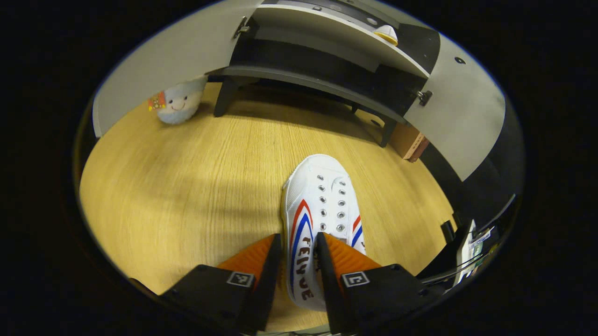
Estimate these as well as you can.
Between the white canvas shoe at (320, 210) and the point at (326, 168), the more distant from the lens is the point at (326, 168).
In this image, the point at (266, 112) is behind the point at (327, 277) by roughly 10.9 inches.
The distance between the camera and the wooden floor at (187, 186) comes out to 6.3 inches.
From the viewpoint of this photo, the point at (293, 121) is 13.8 inches away.
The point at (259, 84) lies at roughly 19.8 inches from the camera.
